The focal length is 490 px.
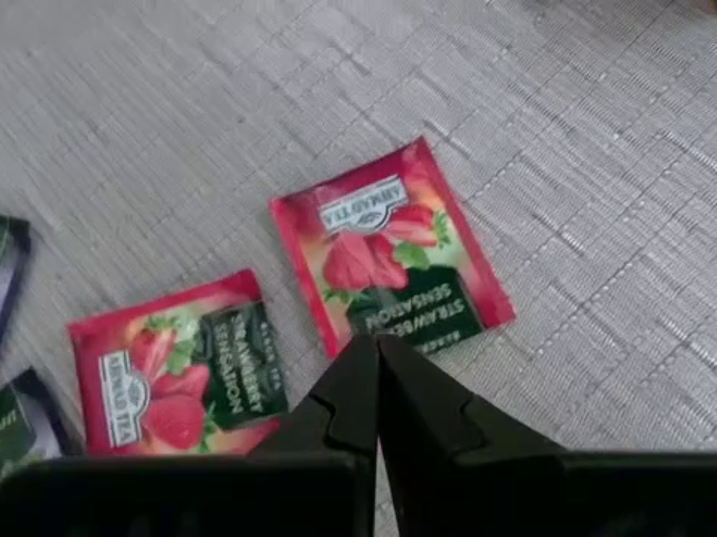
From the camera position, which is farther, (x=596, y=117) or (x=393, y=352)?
(x=596, y=117)

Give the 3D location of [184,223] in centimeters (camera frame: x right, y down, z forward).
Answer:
(-7.0, -1.8, 19.1)

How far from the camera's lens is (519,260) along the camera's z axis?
0.179 m

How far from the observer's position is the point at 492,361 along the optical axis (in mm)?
171

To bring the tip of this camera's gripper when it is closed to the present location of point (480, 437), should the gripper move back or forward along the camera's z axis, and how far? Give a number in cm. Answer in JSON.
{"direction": "back", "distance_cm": 4.8}

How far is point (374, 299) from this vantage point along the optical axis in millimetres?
177

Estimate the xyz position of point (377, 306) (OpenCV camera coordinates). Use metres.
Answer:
(0.006, 0.014, 0.176)

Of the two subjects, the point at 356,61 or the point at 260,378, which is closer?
the point at 260,378

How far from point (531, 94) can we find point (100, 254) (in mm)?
184

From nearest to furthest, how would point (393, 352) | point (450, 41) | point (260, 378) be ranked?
point (393, 352) → point (260, 378) → point (450, 41)

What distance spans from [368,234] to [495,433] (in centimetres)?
12.4

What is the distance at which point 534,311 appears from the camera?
0.174 meters

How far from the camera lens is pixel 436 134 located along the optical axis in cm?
19.4

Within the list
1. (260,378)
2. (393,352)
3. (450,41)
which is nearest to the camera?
(393,352)

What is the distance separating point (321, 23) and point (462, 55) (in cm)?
6.3

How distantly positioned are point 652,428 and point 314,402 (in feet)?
0.462

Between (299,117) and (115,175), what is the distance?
8.2cm

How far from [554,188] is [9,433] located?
0.224 meters

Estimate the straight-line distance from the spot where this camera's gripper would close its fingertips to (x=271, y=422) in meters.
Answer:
0.076

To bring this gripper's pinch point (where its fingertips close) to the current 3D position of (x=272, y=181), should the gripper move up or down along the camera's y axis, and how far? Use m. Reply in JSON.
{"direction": "up", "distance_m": 0.054}

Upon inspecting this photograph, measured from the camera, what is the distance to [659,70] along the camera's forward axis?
19.4 cm

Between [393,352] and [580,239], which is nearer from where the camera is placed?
[393,352]

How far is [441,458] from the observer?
0.062 meters

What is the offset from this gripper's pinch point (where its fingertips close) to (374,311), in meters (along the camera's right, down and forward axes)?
(0.001, -0.003, 0.066)

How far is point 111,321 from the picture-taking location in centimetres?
18.0

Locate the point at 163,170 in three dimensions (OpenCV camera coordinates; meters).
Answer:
(-0.082, -0.041, 0.197)

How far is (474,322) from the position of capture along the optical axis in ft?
0.565
